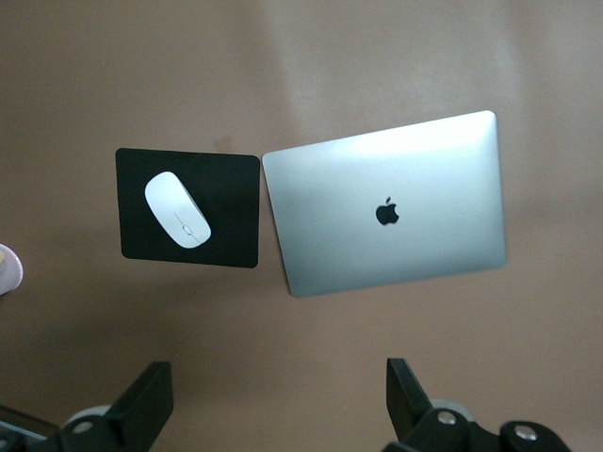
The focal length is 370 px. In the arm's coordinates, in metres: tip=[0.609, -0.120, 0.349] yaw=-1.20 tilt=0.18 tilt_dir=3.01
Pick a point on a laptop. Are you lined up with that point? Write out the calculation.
Laptop: at (392, 206)
Going straight down, the gripper lands at: (319, 213)
Offset right in the image ≈ 0.098 m
Offset up in the image ≈ 0.008 m
Image right, in the arm's axes = (cos(yaw), sin(yaw)) = (cos(-1.20), sin(-1.20)) = (0.362, -0.932)
Image up, in the arm's axes = (-sin(yaw), cos(yaw)) = (0.932, 0.362)
Move = offset right · image right + offset up · image up = 0.098 · (0.362, -0.932) + 0.008 · (0.932, 0.362) = (0.043, -0.088) m
New position = tip + move = (0.609, -0.120) + (0.043, -0.088) = (0.652, -0.208) m
Length of the move = √(0.043² + (-0.088)²) = 0.098 m
Lined up (within 0.02 m)? 0.098 ≥ 0.02, so no
